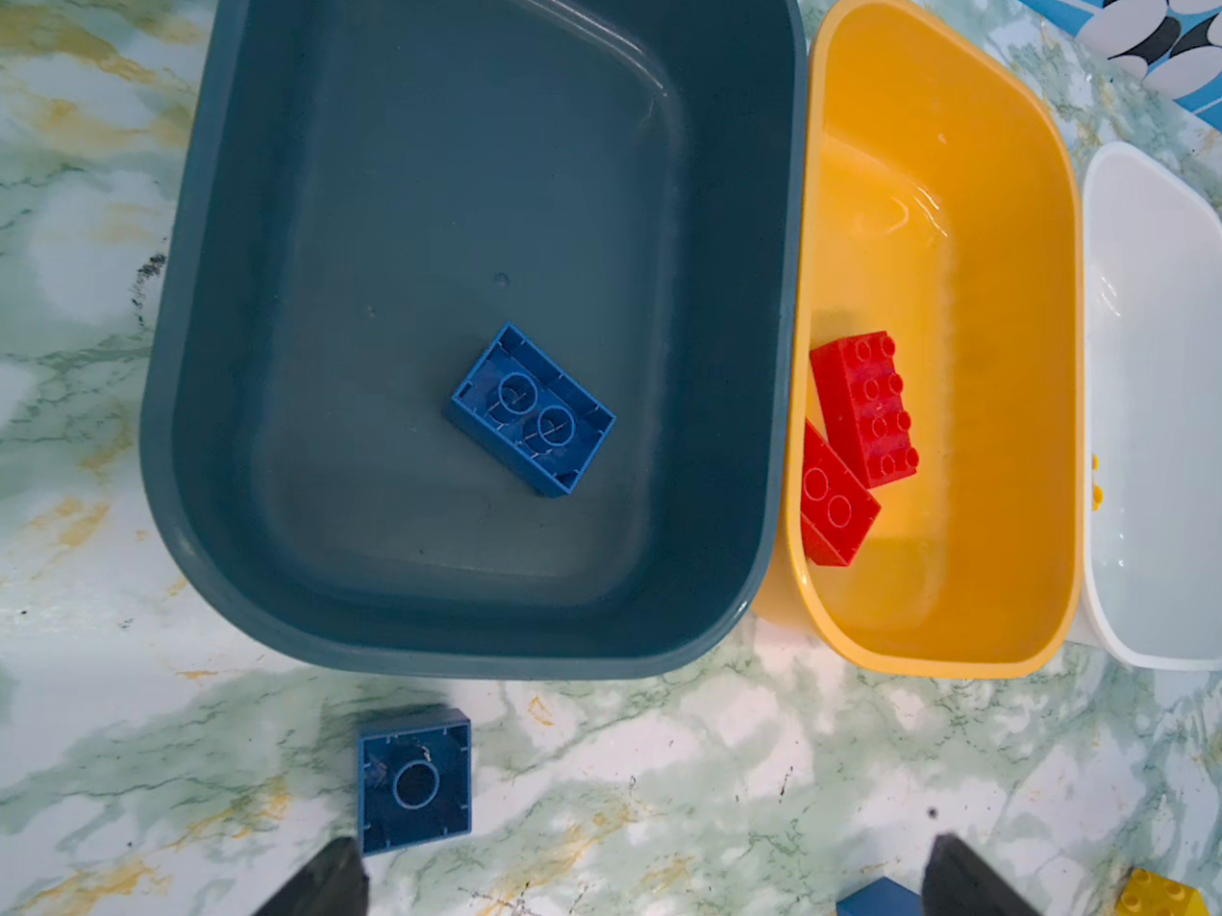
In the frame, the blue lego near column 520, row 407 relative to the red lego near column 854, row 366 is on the left.
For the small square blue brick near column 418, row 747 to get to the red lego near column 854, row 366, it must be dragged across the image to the right.
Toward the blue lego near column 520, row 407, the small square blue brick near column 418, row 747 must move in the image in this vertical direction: up.
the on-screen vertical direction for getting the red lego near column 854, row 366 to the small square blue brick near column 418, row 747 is down
